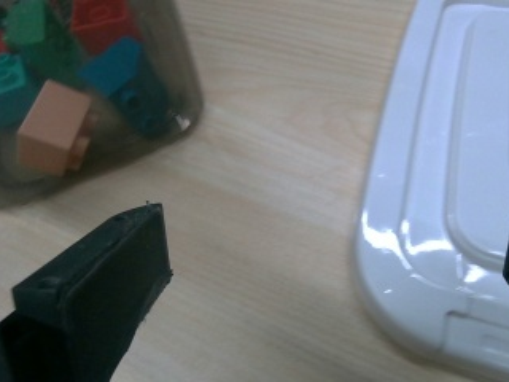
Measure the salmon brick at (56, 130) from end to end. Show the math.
Physical size: about 4.8 cm
Endpoints: (38, 174), (73, 90)
Apparent size = sqrt((73 - 38)^2 + (174 - 90)^2) = 91 px
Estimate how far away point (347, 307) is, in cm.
14.0
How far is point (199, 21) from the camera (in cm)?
24.6
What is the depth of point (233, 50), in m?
0.227
